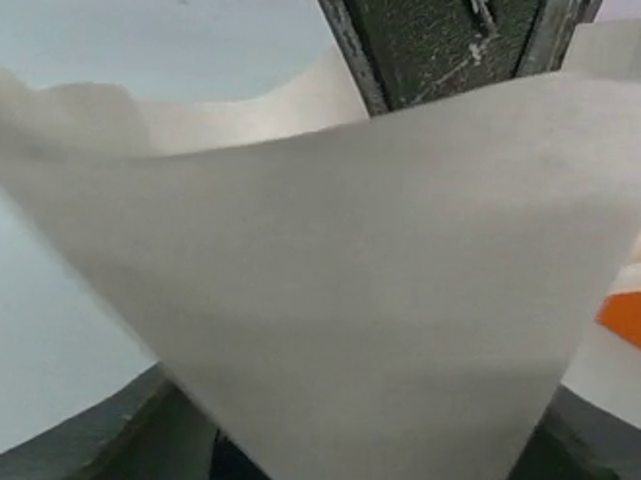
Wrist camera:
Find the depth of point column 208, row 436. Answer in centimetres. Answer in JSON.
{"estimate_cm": 14.3}
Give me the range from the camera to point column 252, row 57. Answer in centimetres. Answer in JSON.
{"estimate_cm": 67.5}
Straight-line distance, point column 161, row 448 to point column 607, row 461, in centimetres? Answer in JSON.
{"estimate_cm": 6.0}
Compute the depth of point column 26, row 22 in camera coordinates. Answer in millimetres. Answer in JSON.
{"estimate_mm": 592}
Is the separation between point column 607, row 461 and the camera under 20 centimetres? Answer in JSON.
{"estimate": true}
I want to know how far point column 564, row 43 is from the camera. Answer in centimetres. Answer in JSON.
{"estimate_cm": 11.8}
